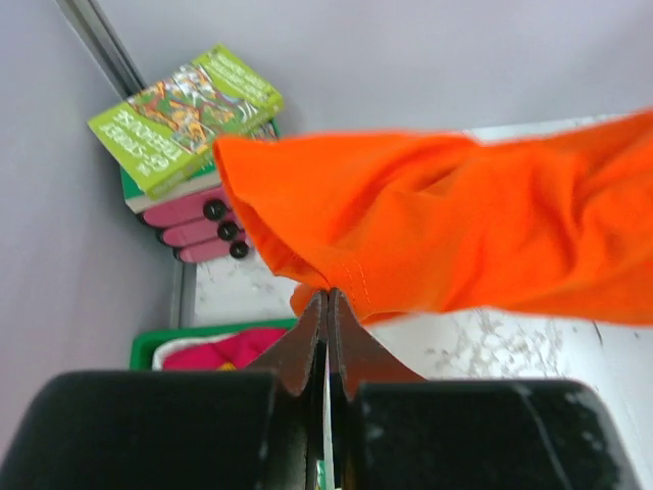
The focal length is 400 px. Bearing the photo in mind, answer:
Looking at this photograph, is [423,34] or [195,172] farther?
[423,34]

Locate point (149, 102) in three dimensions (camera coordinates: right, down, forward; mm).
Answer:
(-222, -175, 482)

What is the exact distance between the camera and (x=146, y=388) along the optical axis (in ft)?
0.109

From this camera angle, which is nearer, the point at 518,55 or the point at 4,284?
the point at 4,284

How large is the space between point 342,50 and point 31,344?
50.8cm

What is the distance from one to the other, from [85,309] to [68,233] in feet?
0.282

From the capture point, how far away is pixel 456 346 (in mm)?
568

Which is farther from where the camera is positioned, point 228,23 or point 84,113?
point 228,23

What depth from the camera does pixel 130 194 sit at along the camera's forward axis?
46.1cm

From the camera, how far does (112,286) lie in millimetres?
496

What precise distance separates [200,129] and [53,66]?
0.163m

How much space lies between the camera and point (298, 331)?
10.0cm

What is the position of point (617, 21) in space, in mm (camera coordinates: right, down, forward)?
(404, -318, 561)

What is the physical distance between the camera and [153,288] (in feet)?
1.979

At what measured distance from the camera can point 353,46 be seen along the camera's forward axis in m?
0.560

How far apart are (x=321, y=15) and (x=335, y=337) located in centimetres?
52.8

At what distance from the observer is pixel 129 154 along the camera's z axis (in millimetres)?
452

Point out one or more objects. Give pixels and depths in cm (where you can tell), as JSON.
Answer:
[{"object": "orange t-shirt", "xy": [459, 235]}, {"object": "green book", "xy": [184, 106], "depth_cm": 47.7}]
